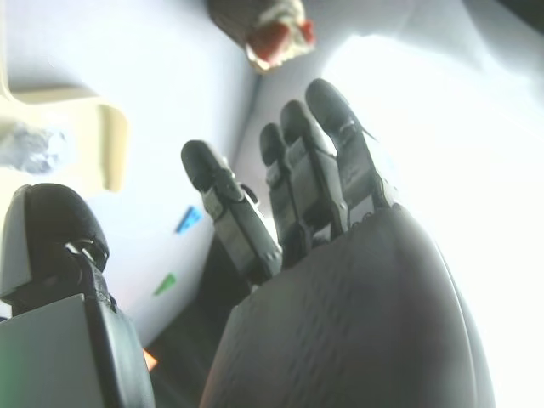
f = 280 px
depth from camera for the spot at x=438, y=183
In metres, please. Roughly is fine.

Roughly 0.32m

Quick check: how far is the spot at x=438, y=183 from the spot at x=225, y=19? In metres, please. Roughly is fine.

Roughly 0.27m

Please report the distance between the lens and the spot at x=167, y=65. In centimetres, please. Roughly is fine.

Roughly 22cm

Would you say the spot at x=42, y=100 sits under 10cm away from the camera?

No

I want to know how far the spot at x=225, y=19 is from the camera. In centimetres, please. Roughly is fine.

Roughly 21cm

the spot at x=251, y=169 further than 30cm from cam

Yes

